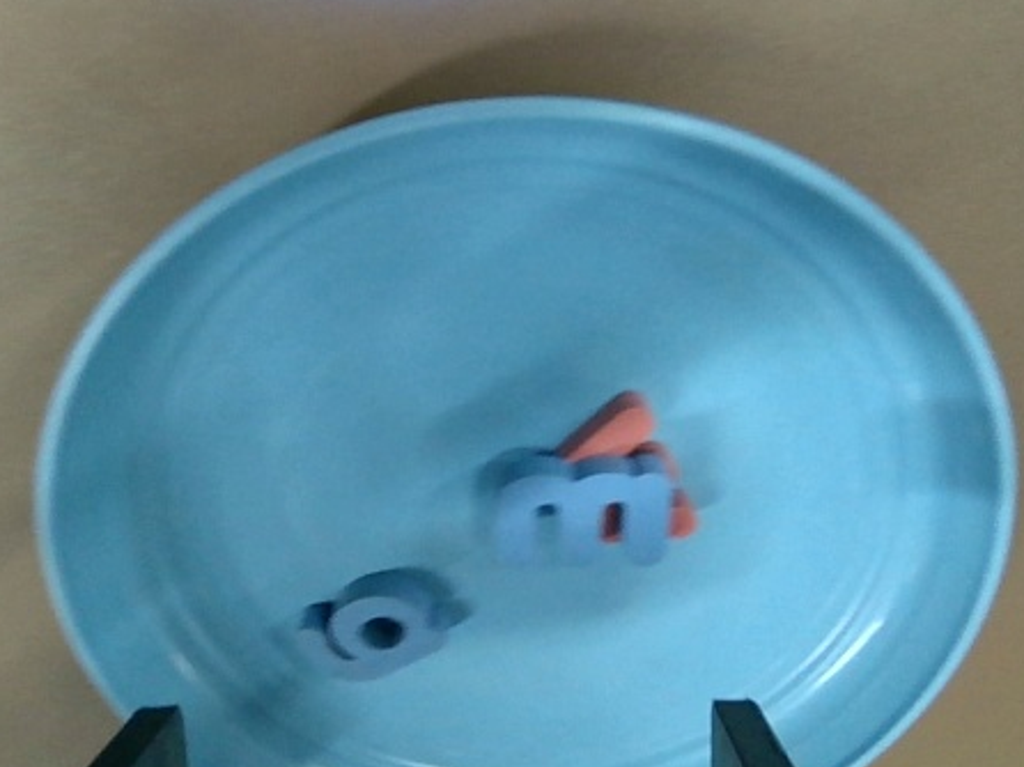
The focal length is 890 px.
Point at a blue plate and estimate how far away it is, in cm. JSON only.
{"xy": [425, 290], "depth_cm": 17.5}
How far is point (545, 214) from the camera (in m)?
0.166
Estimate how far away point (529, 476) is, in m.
0.189
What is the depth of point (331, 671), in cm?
21.7
